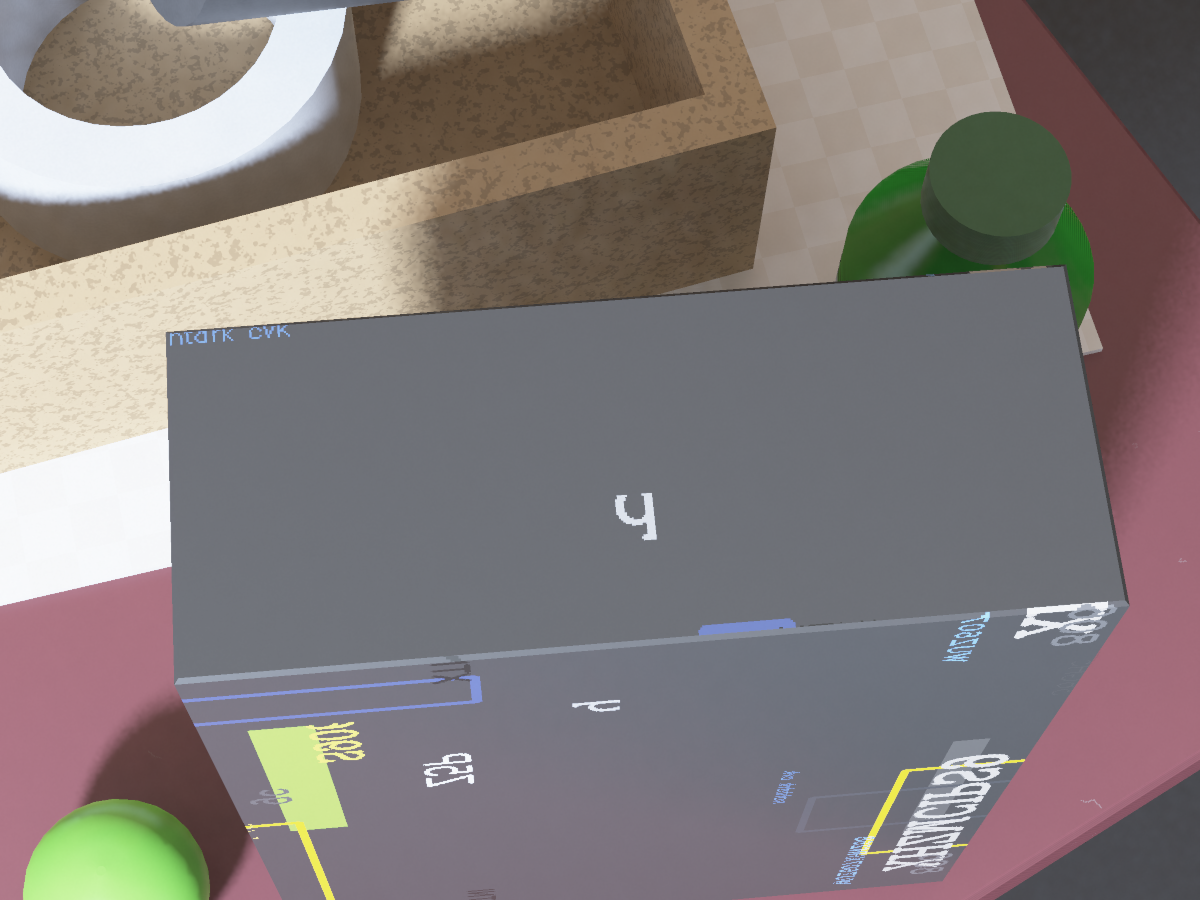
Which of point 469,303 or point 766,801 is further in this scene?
point 469,303

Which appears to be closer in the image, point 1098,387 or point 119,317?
point 119,317

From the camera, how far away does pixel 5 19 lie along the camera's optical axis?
637mm

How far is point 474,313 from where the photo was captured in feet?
1.35

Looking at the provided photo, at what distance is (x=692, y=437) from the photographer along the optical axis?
0.40 meters

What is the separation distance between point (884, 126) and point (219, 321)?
0.20 m

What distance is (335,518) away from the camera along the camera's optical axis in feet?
1.30

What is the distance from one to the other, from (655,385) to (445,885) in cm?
17.7

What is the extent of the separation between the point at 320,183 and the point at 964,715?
10.75 inches

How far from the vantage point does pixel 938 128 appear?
2.180 feet

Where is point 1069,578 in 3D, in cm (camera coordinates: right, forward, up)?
(7.7, 39.4, -2.1)

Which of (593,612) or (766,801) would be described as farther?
(766,801)

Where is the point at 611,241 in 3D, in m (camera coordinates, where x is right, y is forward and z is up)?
(0.003, 0.606, 0.053)

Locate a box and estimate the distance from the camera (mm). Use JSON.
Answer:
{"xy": [637, 583], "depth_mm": 392}

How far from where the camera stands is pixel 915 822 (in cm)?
52.3

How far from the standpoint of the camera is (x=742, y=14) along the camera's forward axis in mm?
678

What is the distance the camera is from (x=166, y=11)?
0.58 m

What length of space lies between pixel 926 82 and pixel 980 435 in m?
0.29
